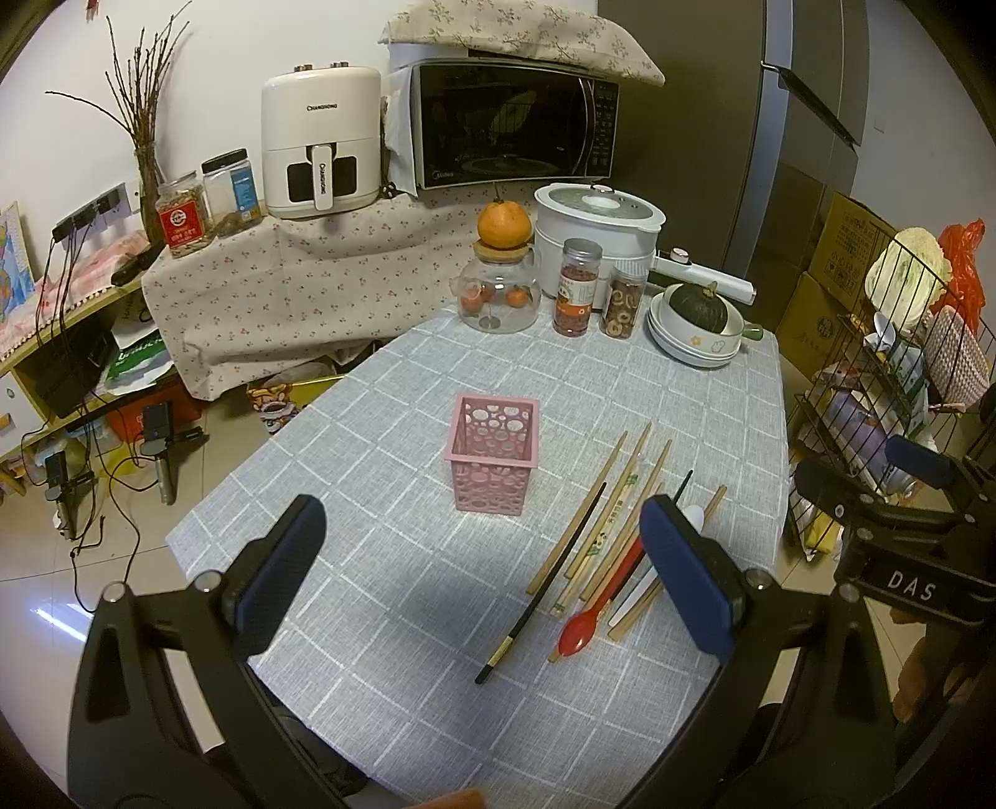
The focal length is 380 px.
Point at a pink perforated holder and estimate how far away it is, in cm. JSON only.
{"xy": [489, 473], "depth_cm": 32.5}
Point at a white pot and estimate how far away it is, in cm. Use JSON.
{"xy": [624, 223], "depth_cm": 52.0}
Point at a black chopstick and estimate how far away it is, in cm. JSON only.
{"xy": [506, 644], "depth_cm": 27.8}
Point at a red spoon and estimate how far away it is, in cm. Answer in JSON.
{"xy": [579, 630], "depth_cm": 27.2}
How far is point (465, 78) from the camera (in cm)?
49.2
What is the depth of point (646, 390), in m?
0.513
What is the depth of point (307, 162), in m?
0.528
